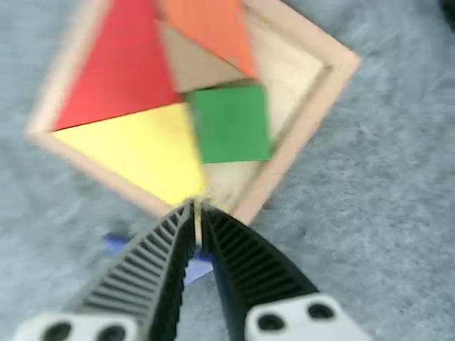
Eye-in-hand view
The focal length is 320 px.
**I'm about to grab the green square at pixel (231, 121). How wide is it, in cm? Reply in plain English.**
The real width of the green square at pixel (231, 121) is roughly 3.3 centimetres.

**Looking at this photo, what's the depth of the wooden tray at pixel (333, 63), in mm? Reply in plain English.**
The distance between the lens and the wooden tray at pixel (333, 63) is 135 millimetres.

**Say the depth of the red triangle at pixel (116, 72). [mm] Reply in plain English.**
The red triangle at pixel (116, 72) sits 140 millimetres from the camera.

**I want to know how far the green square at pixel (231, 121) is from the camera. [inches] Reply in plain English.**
The distance from the camera to the green square at pixel (231, 121) is 5.7 inches.

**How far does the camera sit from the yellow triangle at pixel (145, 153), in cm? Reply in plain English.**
The camera sees the yellow triangle at pixel (145, 153) at a depth of 15.0 centimetres.

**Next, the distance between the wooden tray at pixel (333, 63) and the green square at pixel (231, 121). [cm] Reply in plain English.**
The segment joining the wooden tray at pixel (333, 63) and the green square at pixel (231, 121) has a length of 4.9 centimetres.

